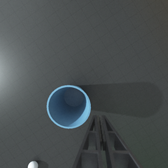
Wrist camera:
Query: What's the distance from my viewpoint to the cup @ <68, 107>? Report lengths in meters.
Result: Close to 0.344 meters.
Query: What is the distance between the camera and the point at <123, 41>? Report lengths in meters.
Result: About 0.340 meters from the camera.
Query: Depth of the point at <20, 164> from the viewer? Report lengths in meters.
Result: Close to 0.376 meters.
Query: How far are the cup @ <68, 107> and the point at <20, 164> from each other? Report lengths in meters.
Result: It comes to 0.209 meters.
Query: how far away is the point at <158, 117> from the point at <60, 97>
Report lengths in meters.
Result: 0.251 meters
Query: How far does the point at <167, 67> lie from the point of view of this shot? Report lengths in meters.
Result: Roughly 0.343 meters.
